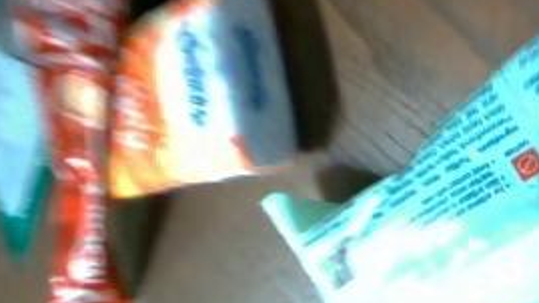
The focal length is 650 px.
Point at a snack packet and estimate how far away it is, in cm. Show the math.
Location: (203, 123)
Edges: (172, 1), (206, 181)
Size in pixels = sqrt((206 - 172)**2 + (181 - 1)**2) = 183 px
True size ~ 5.2 cm
Distance = focal length * true size / size in pixels = 650 * 5.2 / 183 = 18.5 cm
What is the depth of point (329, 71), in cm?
19.1
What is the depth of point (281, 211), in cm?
17.7
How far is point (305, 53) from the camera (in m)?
0.195
